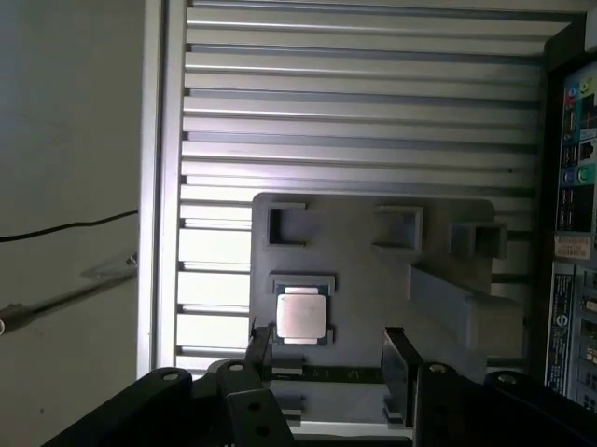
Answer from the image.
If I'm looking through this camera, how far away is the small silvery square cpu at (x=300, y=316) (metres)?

0.317 metres.

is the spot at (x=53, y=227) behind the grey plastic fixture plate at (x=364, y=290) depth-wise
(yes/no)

Yes.

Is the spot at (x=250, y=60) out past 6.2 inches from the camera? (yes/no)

Yes.

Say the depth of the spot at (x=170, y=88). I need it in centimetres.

33.3 centimetres.

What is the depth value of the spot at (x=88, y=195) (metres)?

1.162 metres.

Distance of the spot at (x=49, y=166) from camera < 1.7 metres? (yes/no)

Yes.

